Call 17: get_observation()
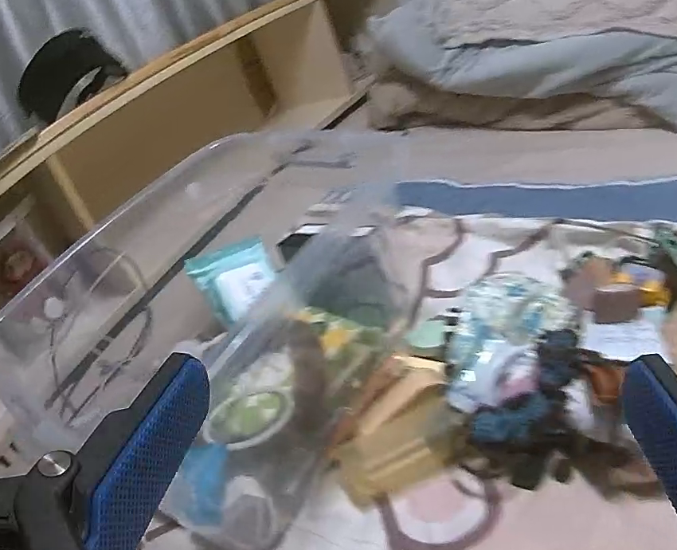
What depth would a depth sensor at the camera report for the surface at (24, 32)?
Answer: 76.4 centimeters
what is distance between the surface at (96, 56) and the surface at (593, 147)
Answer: 77.7 centimeters
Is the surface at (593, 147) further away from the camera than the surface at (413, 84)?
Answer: no
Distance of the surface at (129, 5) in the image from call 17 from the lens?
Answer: 92.0 centimeters
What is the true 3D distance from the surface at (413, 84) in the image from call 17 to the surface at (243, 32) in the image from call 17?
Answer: 34.3 centimeters
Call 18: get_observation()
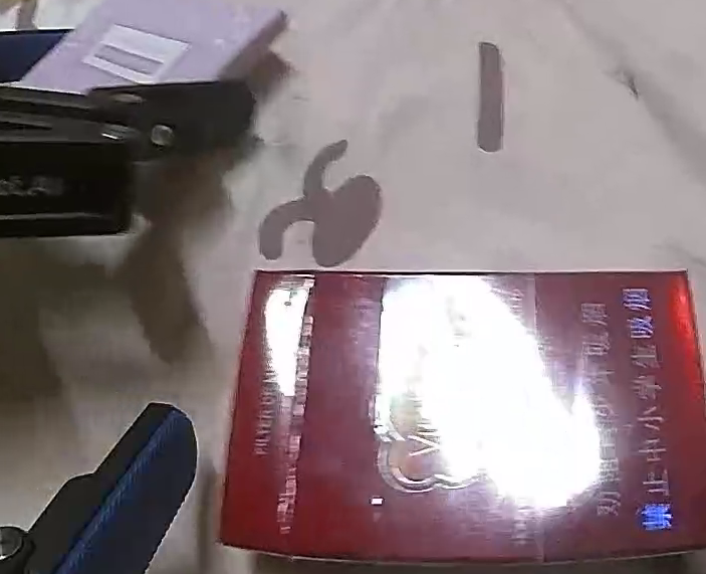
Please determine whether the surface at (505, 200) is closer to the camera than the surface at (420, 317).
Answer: no
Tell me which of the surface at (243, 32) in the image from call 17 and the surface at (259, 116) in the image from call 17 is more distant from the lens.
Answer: the surface at (259, 116) in the image from call 17
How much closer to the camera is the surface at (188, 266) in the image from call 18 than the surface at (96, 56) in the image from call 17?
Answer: 47.6 centimeters
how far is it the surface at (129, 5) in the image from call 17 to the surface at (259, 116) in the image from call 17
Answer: 45.1 centimeters
